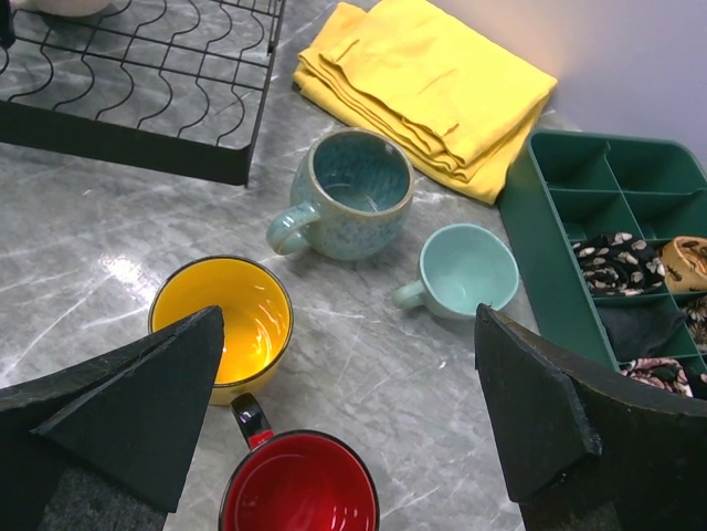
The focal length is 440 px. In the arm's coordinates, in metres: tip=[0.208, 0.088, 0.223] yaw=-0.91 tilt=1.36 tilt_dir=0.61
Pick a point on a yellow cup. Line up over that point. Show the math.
Yellow cup: pixel (251, 298)
Going straight down, the gripper lands at: (291, 413)
Offset right in the image ~ -0.041 m
Offset up in the image ~ 0.075 m
Image right, in the arm's axes = (cos(yaw), sin(yaw)) = (cos(-0.91), sin(-0.91)) = (0.614, -0.790)
Image up, in the arm's axes = (-sin(yaw), cos(yaw)) = (0.790, 0.614)
Move = offset right * image right + offset up * image up = -0.041 * (0.614, -0.790) + 0.075 * (0.790, 0.614) = (0.034, 0.078) m
Goal = tip + move = (0.208, 0.088) + (0.034, 0.078) = (0.242, 0.166) m
Length of the move = sqrt(0.034**2 + 0.078**2) = 0.085 m
Already lined up (within 0.02 m)? 0.085 >= 0.02, so no
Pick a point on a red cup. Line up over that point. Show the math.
Red cup: pixel (301, 480)
Going straight down, the gripper lands at: (291, 413)
Offset right in the image ~ 0.010 m
Offset up in the image ~ -0.047 m
Image right, in the arm's axes = (cos(yaw), sin(yaw)) = (cos(-0.91), sin(-0.91)) = (0.614, -0.790)
Image up, in the arm's axes = (-sin(yaw), cos(yaw)) = (0.790, 0.614)
Move = offset right * image right + offset up * image up = 0.010 * (0.614, -0.790) + (-0.047) * (0.790, 0.614) = (-0.031, -0.037) m
Goal = tip + move = (0.208, 0.088) + (-0.031, -0.037) = (0.177, 0.051) m
Length of the move = sqrt((-0.031)**2 + (-0.037)**2) = 0.048 m
Already lined up (within 0.02 m)? 0.048 >= 0.02, so no
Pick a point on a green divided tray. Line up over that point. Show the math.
Green divided tray: pixel (570, 196)
Going straight down, the gripper lands at: (291, 413)
Offset right in the image ~ 0.268 m
Offset up in the image ~ 0.221 m
Image right, in the arm's axes = (cos(yaw), sin(yaw)) = (cos(-0.91), sin(-0.91)) = (0.614, -0.790)
Image up, in the arm's axes = (-sin(yaw), cos(yaw)) = (0.790, 0.614)
Move = offset right * image right + offset up * image up = 0.268 * (0.614, -0.790) + 0.221 * (0.790, 0.614) = (0.339, -0.076) m
Goal = tip + move = (0.208, 0.088) + (0.339, -0.076) = (0.547, 0.012) m
Length of the move = sqrt(0.339**2 + (-0.076)**2) = 0.347 m
Already lined up (within 0.02 m)? 0.347 >= 0.02, so no
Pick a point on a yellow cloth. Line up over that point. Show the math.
Yellow cloth: pixel (399, 71)
Going straight down, the gripper lands at: (291, 413)
Offset right in the image ~ 0.090 m
Offset up in the image ~ 0.382 m
Image right, in the arm's axes = (cos(yaw), sin(yaw)) = (cos(-0.91), sin(-0.91)) = (0.614, -0.790)
Image up, in the arm's axes = (-sin(yaw), cos(yaw)) = (0.790, 0.614)
Move = offset right * image right + offset up * image up = 0.090 * (0.614, -0.790) + 0.382 * (0.790, 0.614) = (0.357, 0.163) m
Goal = tip + move = (0.208, 0.088) + (0.357, 0.163) = (0.565, 0.251) m
Length of the move = sqrt(0.357**2 + 0.163**2) = 0.392 m
Already lined up (within 0.02 m)? 0.392 >= 0.02, so no
